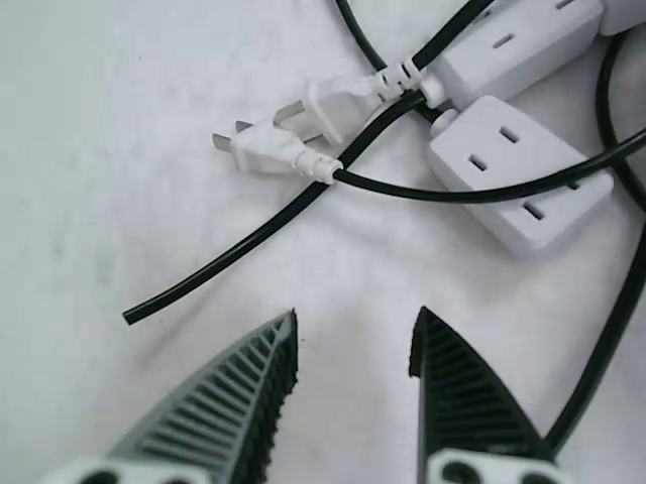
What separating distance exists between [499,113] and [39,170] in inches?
6.89

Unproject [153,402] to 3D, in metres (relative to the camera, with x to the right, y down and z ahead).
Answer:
(-0.055, 0.058, 0.160)

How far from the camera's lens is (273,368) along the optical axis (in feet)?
0.348

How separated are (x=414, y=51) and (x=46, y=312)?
165mm

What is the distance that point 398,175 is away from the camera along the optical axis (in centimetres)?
14.9

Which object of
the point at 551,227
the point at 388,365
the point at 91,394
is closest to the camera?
the point at 551,227

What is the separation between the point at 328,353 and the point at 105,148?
0.119 meters

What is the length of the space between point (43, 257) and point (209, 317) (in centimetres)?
7.7

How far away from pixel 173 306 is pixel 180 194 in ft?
0.135

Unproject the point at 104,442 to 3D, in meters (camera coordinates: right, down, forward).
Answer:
(-0.074, 0.072, 0.162)

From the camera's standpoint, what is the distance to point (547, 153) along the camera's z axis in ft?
0.392

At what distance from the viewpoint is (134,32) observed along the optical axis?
0.614ft

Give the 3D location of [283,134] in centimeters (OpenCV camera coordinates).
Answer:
(-1.0, -3.3, 15.0)

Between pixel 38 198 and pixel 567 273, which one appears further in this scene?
pixel 38 198

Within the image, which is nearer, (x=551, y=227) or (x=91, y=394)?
(x=551, y=227)

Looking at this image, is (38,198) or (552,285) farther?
(38,198)

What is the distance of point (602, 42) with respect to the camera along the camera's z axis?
138 mm

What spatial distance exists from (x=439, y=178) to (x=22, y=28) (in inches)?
7.61

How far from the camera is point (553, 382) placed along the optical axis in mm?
126

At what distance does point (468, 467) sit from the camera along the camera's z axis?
0.077 m

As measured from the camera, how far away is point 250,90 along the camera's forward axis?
169 mm

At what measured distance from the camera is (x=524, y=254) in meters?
0.126

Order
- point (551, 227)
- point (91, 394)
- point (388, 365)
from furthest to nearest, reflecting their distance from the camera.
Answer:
point (91, 394)
point (388, 365)
point (551, 227)
